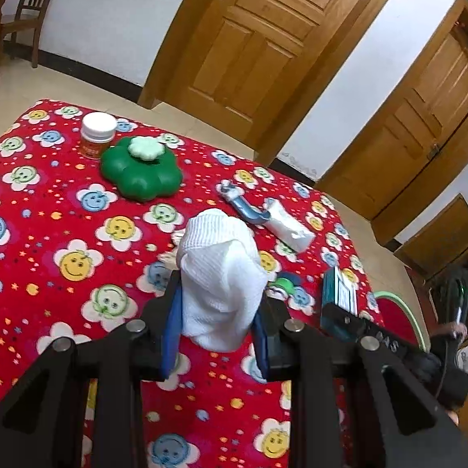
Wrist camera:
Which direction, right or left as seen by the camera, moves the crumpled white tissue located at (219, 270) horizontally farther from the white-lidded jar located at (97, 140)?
right

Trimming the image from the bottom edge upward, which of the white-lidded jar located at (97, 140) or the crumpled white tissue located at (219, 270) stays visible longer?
the white-lidded jar

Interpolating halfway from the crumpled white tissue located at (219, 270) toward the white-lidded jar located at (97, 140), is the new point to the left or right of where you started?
left

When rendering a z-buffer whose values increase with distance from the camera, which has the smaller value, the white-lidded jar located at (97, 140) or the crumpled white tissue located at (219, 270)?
the crumpled white tissue

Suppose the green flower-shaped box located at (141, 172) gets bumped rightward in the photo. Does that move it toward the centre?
yes

